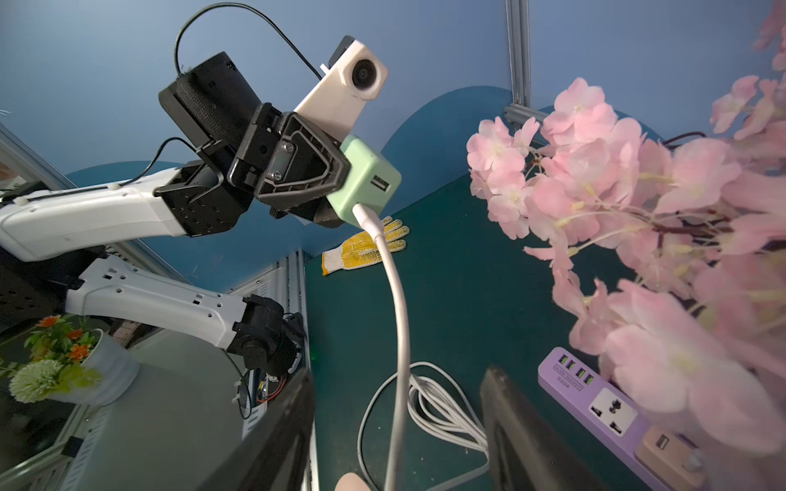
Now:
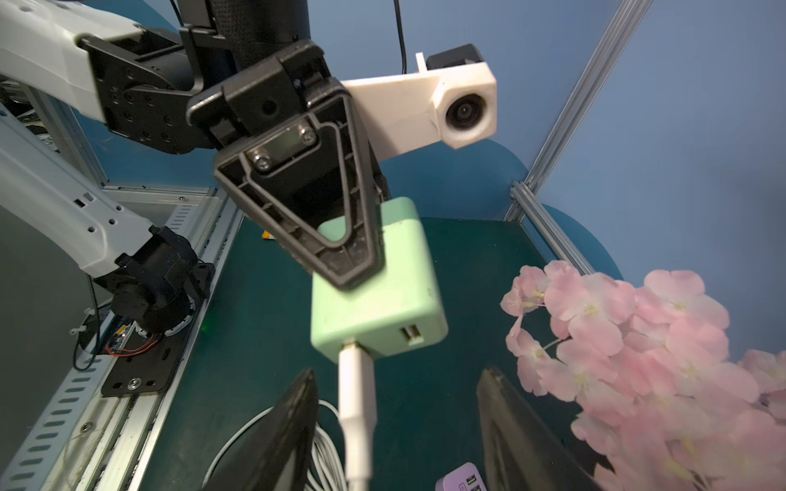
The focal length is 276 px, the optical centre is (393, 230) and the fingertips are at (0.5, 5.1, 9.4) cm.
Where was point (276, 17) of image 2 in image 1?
[241, 110]
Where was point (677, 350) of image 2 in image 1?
[584, 137]
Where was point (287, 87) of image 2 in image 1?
[265, 133]
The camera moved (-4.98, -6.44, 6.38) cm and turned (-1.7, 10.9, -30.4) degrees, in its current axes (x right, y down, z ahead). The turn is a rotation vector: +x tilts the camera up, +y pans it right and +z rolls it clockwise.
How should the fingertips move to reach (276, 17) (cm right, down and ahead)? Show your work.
In image 1: (241, 110)
Lens distortion: small, but non-square pixels can throw off triangulation
Depth by eye: about 15.2 cm
Right of the camera: about -6.5 cm
Down from the camera: about -10.9 cm
From the fingertips = (right, down, depth) - fingertips = (-6.5, -10.9, 15.2) - (0.5, 5.1, 9.4) = (-7.0, -16.0, 5.8) cm
Would the fingertips close on that exact spot? no
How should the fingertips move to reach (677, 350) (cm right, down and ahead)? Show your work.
In image 1: (584, 137)
Lens distortion: small
Corrected for the turn = (584, 137) rotated by (1.7, -10.9, 30.4) degrees = (537, 225)
Shift in x = 537 - 677 = -140 px
Pixels from centre = 537 - 393 = 144 px
Depth = (focal length * move right - pixels from centre * move ahead) / shift = (276 * (-4.98) - 144 * 6.38) / (-140) = (-1374.48 - 918.72) / (-140) = -2293.2 / (-140) = 16.4 cm
Right of the camera: about 16.9 cm
Down from the camera: about 6.7 cm
From the fingertips = (right, down, depth) - fingertips = (16.9, 6.7, 16.4) - (0.5, 5.1, 9.4) = (16.4, 1.6, 7.0) cm
Would the fingertips close on that exact spot? no
